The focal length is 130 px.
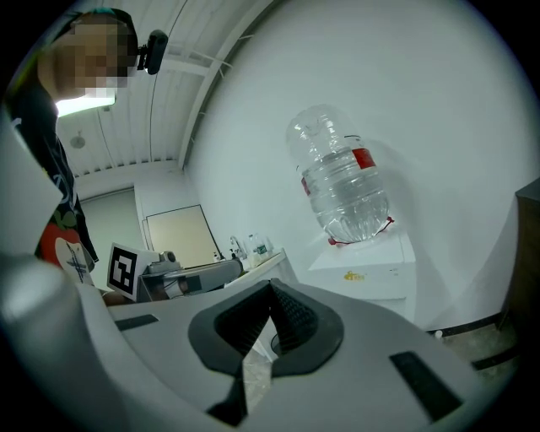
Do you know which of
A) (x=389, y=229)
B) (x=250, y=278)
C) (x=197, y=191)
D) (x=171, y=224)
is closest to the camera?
(x=389, y=229)

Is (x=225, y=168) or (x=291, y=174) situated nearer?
(x=291, y=174)

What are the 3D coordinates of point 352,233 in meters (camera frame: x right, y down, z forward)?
(0.234, 0.052, 0.328)

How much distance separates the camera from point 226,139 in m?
1.16

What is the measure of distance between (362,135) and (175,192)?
8.203ft

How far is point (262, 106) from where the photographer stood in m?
0.80

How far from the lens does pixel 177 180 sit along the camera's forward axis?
1983 mm

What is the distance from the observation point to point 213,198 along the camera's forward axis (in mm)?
1559

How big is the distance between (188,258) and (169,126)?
79.84 inches

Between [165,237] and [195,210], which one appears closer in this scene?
[165,237]

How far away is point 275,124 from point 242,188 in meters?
0.59

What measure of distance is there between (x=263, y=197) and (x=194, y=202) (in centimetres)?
164.3

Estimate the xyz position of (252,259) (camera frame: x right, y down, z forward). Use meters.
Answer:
(-0.122, 0.300, 0.834)

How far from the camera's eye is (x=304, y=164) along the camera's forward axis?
1.268 ft

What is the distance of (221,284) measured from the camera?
0.16 m

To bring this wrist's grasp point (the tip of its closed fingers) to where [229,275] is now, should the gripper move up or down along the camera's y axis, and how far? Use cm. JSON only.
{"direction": "down", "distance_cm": 3.2}

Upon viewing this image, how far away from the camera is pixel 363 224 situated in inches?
12.13

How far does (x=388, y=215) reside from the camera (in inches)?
12.08

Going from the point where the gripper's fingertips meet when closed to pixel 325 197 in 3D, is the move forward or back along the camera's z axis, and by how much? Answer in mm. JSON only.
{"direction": "forward", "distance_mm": 244}

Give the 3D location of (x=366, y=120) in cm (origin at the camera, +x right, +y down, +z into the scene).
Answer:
(44.6, -44.3, 42.7)

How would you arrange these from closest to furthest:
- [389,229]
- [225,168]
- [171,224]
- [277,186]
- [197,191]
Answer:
[389,229] → [277,186] → [225,168] → [171,224] → [197,191]

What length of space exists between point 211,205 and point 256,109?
1281 mm

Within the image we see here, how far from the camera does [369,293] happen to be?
0.26 m

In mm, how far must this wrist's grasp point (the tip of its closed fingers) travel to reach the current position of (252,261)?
771

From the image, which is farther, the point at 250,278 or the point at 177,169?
the point at 177,169

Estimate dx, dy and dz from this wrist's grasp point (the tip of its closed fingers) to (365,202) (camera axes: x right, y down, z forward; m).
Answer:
(0.260, -0.086, 0.187)

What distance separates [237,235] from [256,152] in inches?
33.46
